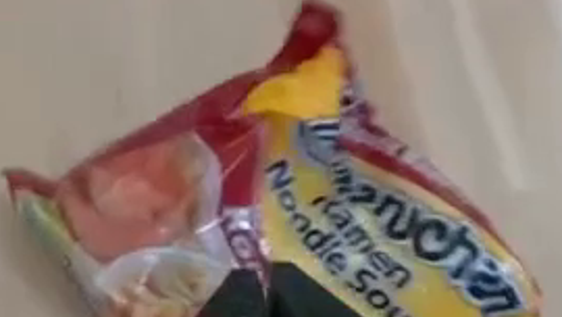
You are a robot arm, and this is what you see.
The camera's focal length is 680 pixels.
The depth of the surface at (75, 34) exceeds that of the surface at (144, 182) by two inches.
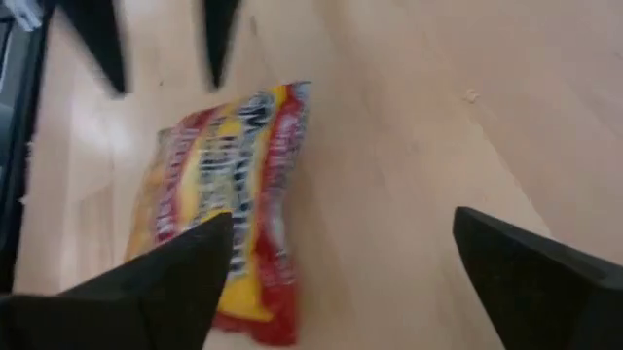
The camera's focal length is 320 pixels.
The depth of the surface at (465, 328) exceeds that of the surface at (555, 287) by three inches.
